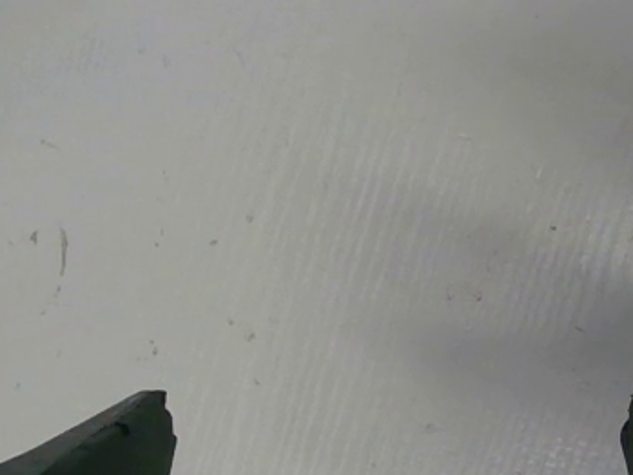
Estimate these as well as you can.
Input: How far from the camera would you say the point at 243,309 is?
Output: Looks like 10.7 in.
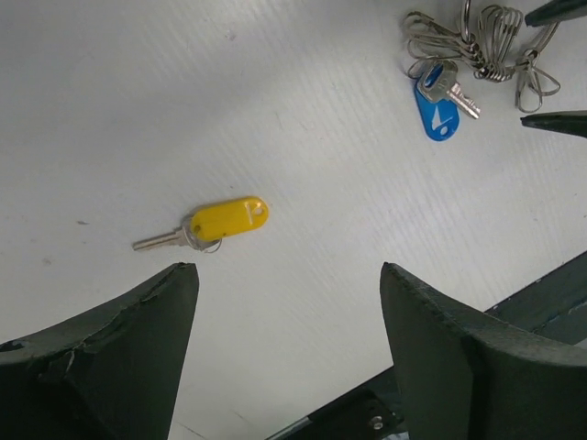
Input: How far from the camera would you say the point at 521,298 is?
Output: Looks like 14.2 in.
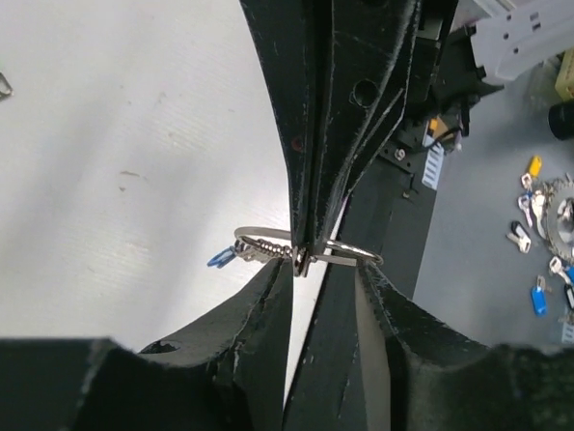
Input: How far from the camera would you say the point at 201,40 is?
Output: Looks like 18.1 in.
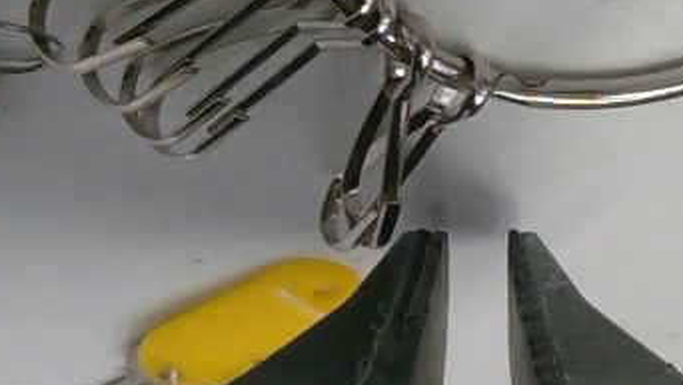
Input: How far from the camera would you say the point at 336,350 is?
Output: Looks like 3.7 in.
